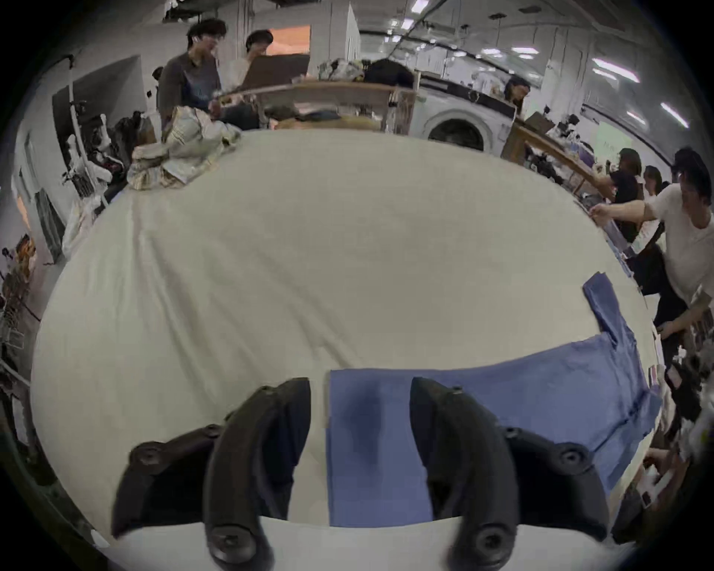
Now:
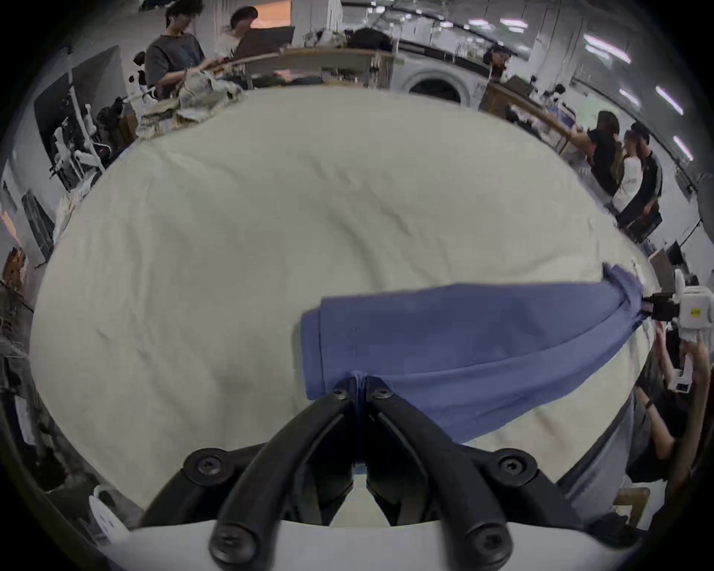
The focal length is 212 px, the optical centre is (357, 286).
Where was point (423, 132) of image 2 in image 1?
[465, 235]
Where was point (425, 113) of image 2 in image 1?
[461, 185]
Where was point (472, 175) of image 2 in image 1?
[524, 325]
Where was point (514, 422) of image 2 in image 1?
out of view
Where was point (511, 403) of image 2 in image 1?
out of view
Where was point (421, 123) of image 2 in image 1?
[460, 210]
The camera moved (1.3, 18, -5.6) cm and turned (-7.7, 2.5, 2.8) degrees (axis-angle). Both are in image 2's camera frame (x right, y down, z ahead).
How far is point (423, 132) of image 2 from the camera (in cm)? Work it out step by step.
In image 1: (465, 235)
Lens distortion: too large to triangulate
Depth ≈ 33.0 cm
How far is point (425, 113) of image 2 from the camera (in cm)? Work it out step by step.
In image 1: (461, 185)
Lens distortion: too large to triangulate
Depth ≈ 42.1 cm
